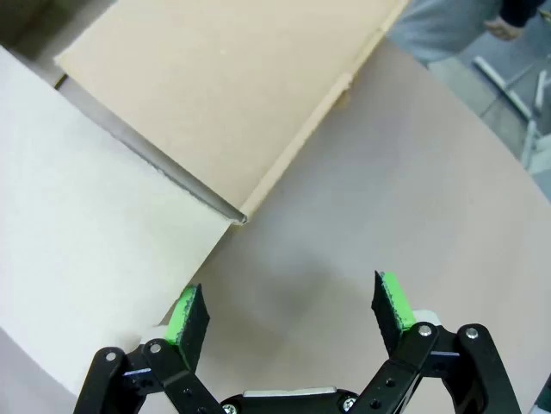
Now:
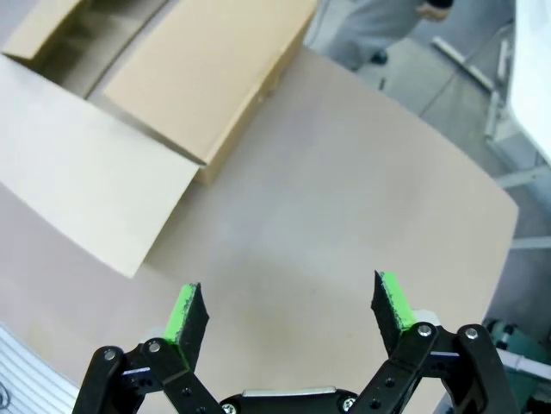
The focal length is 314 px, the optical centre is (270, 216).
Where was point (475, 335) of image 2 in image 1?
on the gripper
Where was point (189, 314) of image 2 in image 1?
on the gripper
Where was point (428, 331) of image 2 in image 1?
on the gripper
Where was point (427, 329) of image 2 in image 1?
on the gripper
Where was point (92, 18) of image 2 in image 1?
out of view
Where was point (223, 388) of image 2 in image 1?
out of view
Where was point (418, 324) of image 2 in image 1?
on the gripper
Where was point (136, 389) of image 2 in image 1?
on the gripper
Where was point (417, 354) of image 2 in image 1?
on the gripper
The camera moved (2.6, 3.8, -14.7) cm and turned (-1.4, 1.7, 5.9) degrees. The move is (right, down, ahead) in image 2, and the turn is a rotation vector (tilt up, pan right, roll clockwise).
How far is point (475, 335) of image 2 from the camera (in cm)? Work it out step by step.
Same point in image 1: it moves with the camera, so can't triangulate
Depth by eye ≈ 8.9 cm
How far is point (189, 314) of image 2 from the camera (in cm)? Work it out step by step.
Same point in image 1: it moves with the camera, so can't triangulate
Depth by eye ≈ 12.3 cm
